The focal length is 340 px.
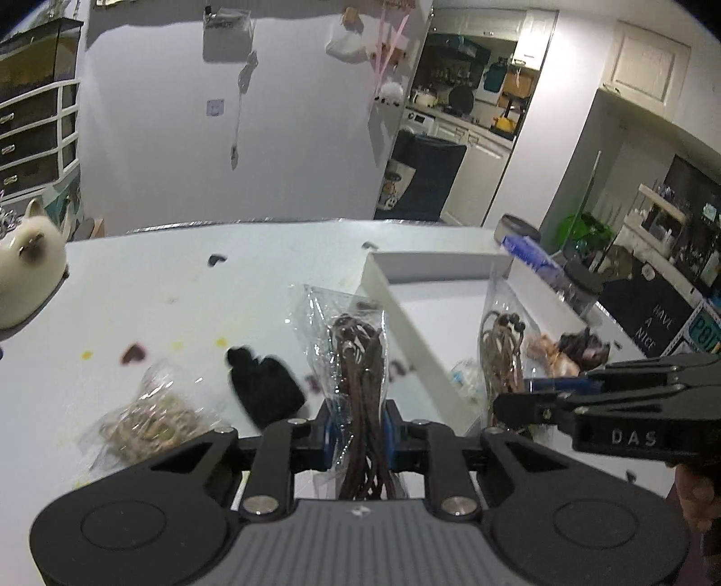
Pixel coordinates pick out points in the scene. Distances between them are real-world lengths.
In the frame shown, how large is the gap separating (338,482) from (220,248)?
44.0 centimetres

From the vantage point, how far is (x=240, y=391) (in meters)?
0.285

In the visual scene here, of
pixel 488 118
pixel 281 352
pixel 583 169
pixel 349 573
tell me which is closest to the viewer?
pixel 349 573

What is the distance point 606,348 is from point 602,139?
1.834m

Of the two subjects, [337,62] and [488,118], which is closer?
[337,62]

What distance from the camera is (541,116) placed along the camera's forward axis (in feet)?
4.892

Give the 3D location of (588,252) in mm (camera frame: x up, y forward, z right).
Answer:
(464, 1653, 1378)

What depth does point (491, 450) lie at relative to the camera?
83 mm

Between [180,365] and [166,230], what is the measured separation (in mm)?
301

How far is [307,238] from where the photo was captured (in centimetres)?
54.3

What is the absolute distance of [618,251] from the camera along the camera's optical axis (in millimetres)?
1360

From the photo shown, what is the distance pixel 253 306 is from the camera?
39.6 centimetres

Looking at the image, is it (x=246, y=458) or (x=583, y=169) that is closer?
(x=246, y=458)

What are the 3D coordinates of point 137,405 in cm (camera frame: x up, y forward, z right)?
(-6.1, 22.3, -17.9)

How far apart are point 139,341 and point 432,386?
0.325m

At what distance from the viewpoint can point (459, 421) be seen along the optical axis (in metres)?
0.311

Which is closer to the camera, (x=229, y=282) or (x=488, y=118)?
(x=229, y=282)

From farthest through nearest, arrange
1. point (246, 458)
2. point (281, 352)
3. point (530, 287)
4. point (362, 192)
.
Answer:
1. point (362, 192)
2. point (530, 287)
3. point (281, 352)
4. point (246, 458)

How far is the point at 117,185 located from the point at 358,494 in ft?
3.944

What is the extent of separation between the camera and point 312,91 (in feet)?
2.952

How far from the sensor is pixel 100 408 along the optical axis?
0.802ft

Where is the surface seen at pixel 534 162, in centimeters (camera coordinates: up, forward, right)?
(99.9, 164.2, 104.5)

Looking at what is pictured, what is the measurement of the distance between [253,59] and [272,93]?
0.465 ft
